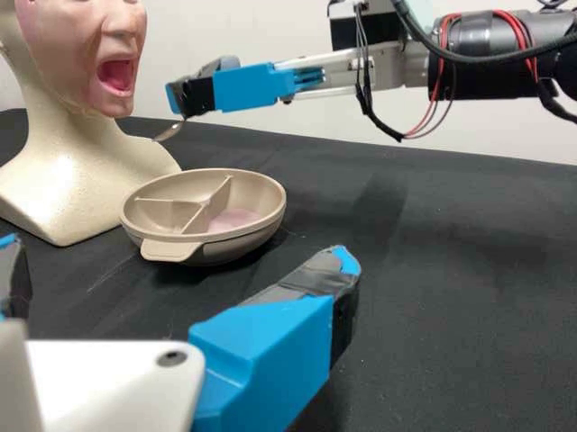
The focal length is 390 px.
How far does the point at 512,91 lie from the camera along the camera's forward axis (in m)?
0.29

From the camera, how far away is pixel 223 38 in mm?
748

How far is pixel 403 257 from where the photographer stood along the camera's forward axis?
1.251 ft

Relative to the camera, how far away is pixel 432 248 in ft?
1.29

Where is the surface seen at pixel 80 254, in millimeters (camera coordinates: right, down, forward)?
(-208, 38, 397)

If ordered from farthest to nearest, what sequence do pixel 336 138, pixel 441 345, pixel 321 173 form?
pixel 336 138 → pixel 321 173 → pixel 441 345

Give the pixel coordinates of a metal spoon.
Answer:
[169,132]

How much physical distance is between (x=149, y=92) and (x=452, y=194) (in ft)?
2.22

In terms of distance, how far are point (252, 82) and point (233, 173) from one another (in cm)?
13.7

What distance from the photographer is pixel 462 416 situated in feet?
0.80

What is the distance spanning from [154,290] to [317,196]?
229mm

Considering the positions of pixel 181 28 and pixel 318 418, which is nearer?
pixel 318 418

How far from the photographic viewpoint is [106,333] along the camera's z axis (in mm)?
303

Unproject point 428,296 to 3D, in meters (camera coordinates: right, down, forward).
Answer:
(0.119, 0.068, 0.335)

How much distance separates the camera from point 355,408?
249 millimetres

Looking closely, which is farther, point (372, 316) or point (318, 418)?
point (372, 316)

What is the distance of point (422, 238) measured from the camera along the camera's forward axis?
1.338 feet

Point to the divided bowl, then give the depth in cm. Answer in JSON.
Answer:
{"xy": [203, 211], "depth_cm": 37.3}

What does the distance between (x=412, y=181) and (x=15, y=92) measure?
93.8 centimetres
